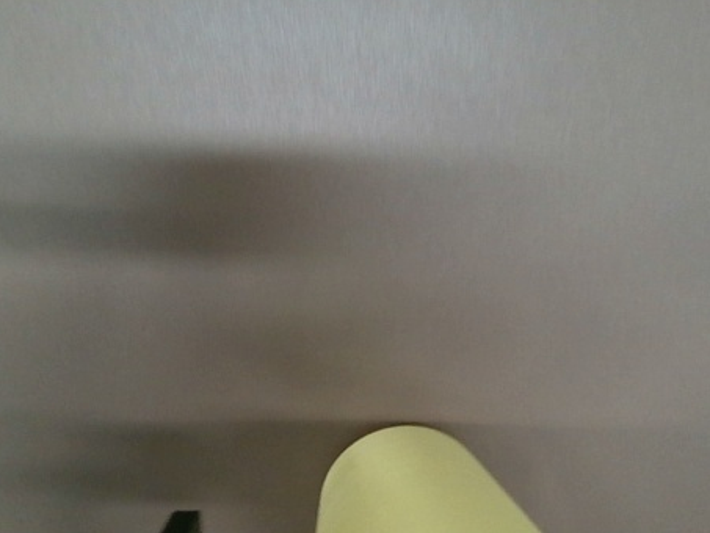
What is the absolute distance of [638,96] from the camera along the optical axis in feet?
0.592

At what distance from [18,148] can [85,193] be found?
21 mm

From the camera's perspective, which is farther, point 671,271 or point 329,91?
point 671,271

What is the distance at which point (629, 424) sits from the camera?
0.210 m

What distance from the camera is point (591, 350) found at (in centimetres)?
20.1

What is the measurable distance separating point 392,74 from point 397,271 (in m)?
0.056

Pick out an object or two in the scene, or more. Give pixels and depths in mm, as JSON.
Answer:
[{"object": "matt yellow plastic cup", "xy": [419, 529], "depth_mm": 134}]

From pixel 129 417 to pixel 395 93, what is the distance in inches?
5.04

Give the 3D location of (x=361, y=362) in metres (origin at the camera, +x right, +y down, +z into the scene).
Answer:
(0.002, 0.031, 0.192)

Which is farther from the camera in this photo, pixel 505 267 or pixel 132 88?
pixel 505 267

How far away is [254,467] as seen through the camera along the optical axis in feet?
0.650

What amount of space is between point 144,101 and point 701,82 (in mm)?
156

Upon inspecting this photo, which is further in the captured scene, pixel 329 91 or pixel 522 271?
pixel 522 271

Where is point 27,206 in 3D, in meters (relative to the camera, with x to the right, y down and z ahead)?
(-0.092, -0.017, 0.167)

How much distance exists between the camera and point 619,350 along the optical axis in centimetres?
20.2

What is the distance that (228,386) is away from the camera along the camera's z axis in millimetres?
189

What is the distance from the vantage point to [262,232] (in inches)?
6.98

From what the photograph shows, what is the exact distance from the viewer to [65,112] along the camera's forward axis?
16.2 cm
